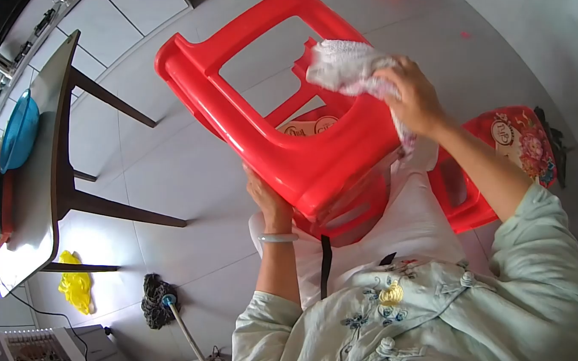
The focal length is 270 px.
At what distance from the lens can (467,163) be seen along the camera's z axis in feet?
1.06

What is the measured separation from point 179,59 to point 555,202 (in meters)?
0.67

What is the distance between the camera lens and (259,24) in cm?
41.4

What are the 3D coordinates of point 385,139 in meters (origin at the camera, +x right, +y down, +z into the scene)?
(0.141, -0.060, 0.366)

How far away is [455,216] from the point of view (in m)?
0.80

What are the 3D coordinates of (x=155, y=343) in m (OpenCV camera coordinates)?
(-0.812, 0.965, 1.205)

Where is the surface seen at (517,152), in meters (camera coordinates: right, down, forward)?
(0.622, -0.072, 0.522)

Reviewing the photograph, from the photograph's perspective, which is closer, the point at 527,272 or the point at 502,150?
the point at 527,272

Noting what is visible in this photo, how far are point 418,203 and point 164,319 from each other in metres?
1.32

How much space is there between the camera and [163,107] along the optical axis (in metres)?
1.50

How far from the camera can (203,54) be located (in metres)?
0.42

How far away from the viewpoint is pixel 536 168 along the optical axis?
1.623ft

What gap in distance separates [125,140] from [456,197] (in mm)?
1875

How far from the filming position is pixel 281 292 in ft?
1.35

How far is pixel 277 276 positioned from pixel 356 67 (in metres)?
0.35

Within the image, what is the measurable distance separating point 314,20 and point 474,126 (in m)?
0.52

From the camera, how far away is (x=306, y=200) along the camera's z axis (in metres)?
0.40

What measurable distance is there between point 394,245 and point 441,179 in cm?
40.5

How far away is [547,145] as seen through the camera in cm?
49.5
